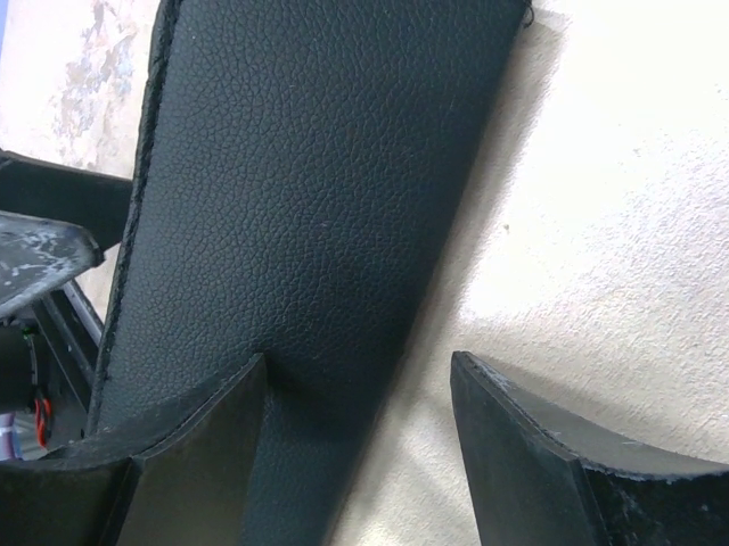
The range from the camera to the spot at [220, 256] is 14.0 cm.
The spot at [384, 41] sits 12.2 cm from the camera.
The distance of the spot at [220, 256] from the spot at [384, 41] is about 7.2 cm.
